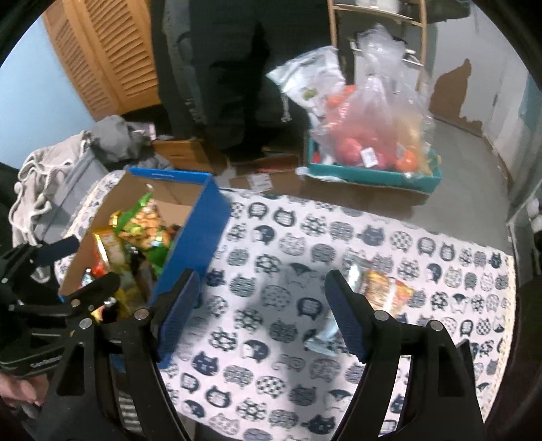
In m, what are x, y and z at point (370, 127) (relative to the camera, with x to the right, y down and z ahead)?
(0.221, -0.194, 0.367)

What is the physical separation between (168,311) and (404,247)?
34.9cm

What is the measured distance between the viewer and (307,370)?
23.7 centimetres

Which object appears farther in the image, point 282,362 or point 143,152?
point 143,152

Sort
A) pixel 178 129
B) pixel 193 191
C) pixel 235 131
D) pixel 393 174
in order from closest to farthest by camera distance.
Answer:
pixel 193 191
pixel 393 174
pixel 235 131
pixel 178 129

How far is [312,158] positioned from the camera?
46.8 centimetres

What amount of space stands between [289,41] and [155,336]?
1.882ft

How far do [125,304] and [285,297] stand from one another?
23.5 cm

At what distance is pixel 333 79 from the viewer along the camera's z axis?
0.464 m

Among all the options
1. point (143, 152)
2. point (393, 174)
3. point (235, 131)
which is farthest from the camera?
point (143, 152)

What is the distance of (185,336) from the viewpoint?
0.282 meters

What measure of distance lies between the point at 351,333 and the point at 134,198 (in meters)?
0.468

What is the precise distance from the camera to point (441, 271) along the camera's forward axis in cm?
25.9

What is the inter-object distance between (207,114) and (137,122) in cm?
61.8

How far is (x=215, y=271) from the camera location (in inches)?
13.17

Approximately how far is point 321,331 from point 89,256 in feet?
1.400

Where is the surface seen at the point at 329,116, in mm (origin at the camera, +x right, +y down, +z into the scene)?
(124, -199, 355)

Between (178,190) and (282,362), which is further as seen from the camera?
(178,190)

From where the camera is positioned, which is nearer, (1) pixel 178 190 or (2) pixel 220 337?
(2) pixel 220 337

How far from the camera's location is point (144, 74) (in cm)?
53.6

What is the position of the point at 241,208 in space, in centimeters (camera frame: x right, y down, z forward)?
(-4.2, -2.2, 38.8)

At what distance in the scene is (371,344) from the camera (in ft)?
0.204

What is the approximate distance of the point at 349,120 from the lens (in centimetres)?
35.3
